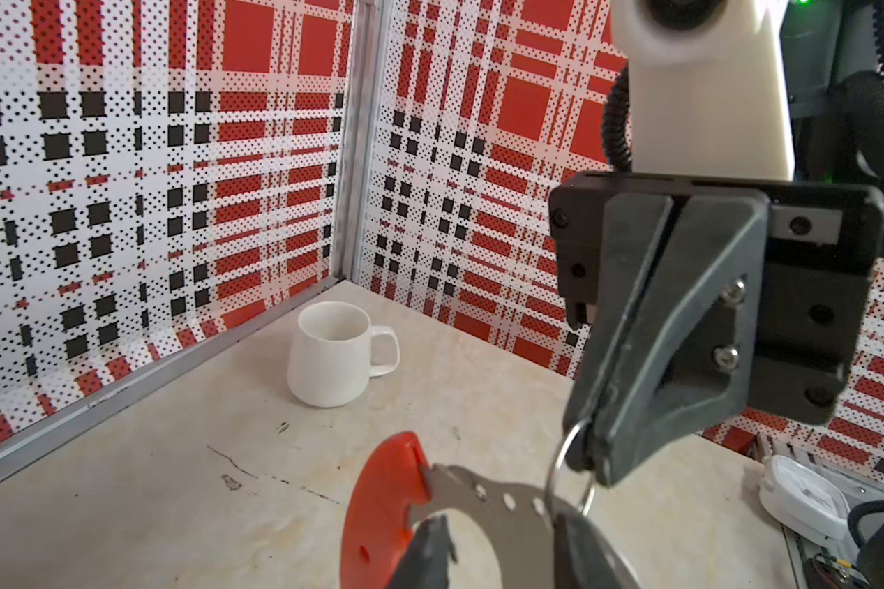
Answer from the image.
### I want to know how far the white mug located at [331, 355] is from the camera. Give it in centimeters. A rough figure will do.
52 cm

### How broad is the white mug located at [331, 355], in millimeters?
135 mm

